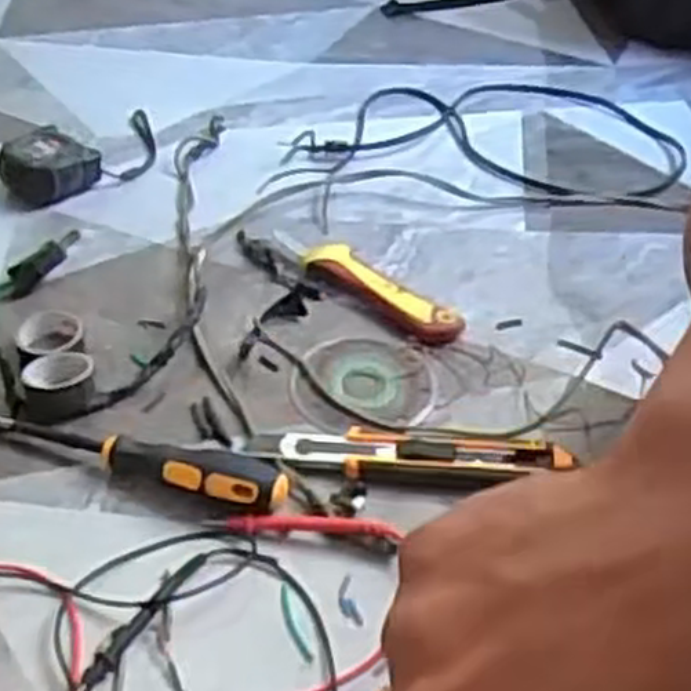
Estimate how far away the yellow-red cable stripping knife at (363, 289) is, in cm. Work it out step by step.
Edge pixels: (240, 232), (464, 330)
Actual size across the line of sight: about 17.5 cm
Size in pixels = sqrt((464 - 240)^2 + (330 - 232)^2) = 244 px
Focal length: about 1070 px
Distance = focal length * actual size / size in pixels = 1070 * 17.5 / 244 = 76.7 cm
